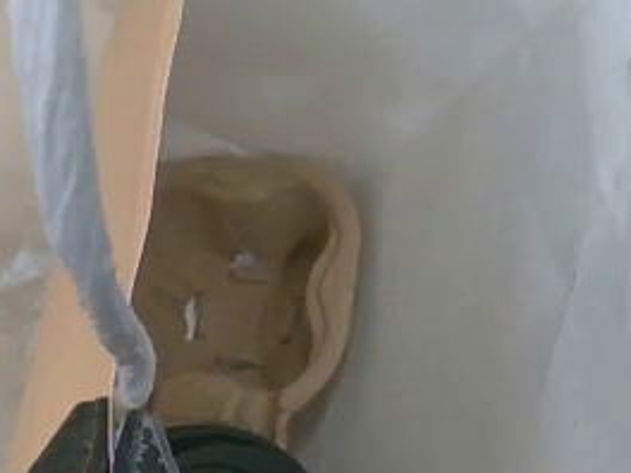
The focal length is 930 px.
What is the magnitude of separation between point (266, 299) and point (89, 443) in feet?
0.89

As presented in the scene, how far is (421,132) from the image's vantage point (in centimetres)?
34.2

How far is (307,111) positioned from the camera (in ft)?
1.16

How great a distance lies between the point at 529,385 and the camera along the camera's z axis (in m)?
0.28

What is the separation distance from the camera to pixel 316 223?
379 millimetres

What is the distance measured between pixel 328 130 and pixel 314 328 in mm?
76

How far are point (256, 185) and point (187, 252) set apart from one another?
42mm

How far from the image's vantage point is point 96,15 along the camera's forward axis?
45.5cm

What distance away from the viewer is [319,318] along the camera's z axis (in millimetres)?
365

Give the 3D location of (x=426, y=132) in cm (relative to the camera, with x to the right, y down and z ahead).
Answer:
(3.8, -3.6, 34.1)

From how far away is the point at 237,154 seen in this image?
37.8 centimetres

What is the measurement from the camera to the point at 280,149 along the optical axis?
1.223 ft

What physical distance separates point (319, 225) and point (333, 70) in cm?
7.0

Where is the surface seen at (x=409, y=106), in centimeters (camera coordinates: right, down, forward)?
(3.2, -4.6, 33.9)

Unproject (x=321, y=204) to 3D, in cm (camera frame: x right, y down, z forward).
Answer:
(0.1, -1.2, 37.3)

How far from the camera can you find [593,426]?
0.838 ft
